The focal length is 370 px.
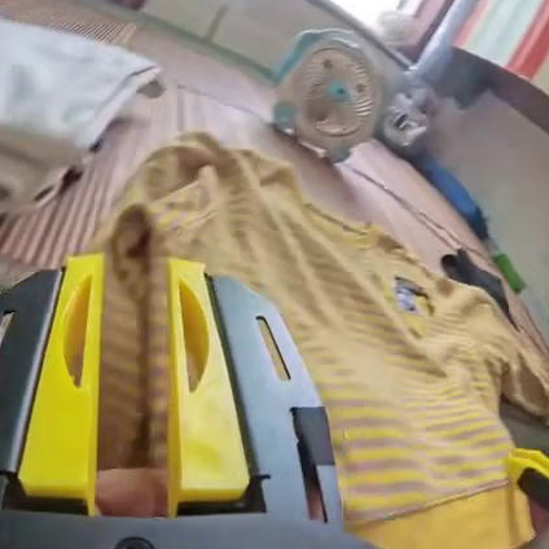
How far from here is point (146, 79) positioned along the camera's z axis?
54.8cm

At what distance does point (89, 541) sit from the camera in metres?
0.042

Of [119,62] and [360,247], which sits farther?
[360,247]

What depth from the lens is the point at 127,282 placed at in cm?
35.4

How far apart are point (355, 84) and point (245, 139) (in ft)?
1.600

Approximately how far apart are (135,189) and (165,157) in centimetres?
8.4

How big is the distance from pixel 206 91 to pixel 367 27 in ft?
5.592

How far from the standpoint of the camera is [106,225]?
1.269ft

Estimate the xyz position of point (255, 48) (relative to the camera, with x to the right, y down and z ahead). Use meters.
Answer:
(-0.025, -1.350, 1.999)

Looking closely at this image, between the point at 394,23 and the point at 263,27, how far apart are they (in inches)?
38.19

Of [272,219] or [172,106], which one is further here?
[172,106]

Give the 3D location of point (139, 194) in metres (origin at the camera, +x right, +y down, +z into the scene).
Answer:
(-0.173, -0.106, 0.448)

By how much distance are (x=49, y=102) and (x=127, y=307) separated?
234 mm

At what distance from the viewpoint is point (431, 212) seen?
160.9 centimetres

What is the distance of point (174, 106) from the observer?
0.768 m

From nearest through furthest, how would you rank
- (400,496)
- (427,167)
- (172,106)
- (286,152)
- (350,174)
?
(400,496) < (172,106) < (286,152) < (350,174) < (427,167)

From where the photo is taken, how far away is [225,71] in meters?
1.400

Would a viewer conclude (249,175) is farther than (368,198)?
No

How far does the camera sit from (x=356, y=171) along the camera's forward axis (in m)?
1.307

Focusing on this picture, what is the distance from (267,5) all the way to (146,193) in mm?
2027

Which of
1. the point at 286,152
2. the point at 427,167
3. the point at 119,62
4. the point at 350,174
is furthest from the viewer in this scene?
the point at 427,167

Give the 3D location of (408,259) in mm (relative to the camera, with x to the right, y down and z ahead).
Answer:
(339, -36, 917)

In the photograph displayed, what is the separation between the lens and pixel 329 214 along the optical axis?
812 millimetres
